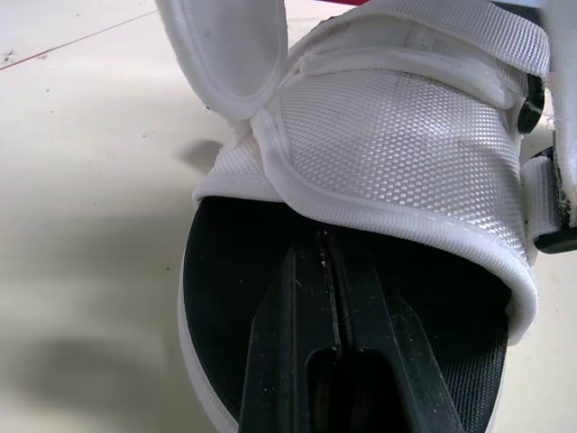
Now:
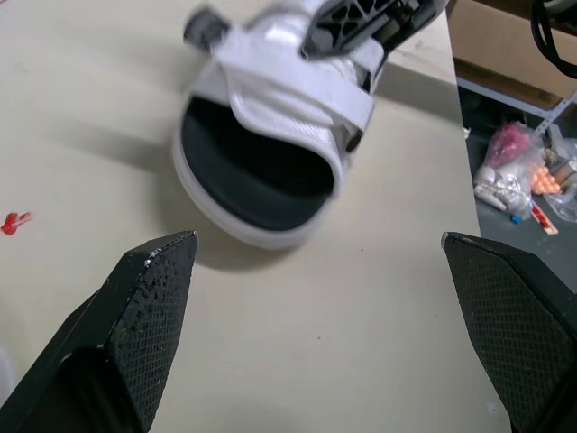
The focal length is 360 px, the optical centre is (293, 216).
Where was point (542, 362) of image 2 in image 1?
on the gripper
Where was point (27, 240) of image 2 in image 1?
out of view
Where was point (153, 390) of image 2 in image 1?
on the gripper
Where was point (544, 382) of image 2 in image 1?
on the gripper
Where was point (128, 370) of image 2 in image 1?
on the gripper
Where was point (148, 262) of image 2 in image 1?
on the gripper
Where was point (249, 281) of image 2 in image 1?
out of view
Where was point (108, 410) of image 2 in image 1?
on the gripper
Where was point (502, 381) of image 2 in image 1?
on the gripper
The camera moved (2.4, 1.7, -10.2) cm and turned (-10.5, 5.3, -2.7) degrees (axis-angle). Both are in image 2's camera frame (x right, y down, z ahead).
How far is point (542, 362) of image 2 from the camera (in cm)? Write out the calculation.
Same point in image 1: it moves with the camera, so can't triangulate
Depth by eye ≈ 6.3 cm
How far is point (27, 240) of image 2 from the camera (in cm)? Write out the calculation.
Same point in image 1: out of view, so can't triangulate
Depth by eye ≈ 16.9 cm
